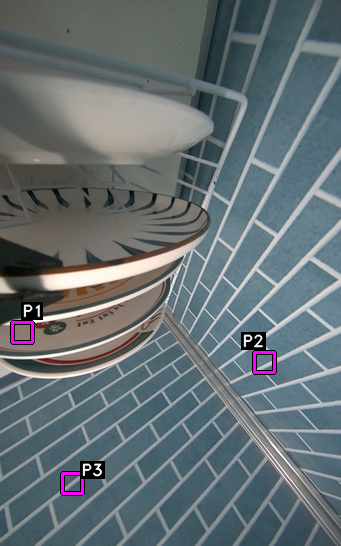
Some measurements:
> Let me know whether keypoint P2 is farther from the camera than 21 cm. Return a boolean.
True
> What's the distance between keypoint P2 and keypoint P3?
45.0 cm
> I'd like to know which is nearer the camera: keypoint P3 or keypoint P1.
Keypoint P1
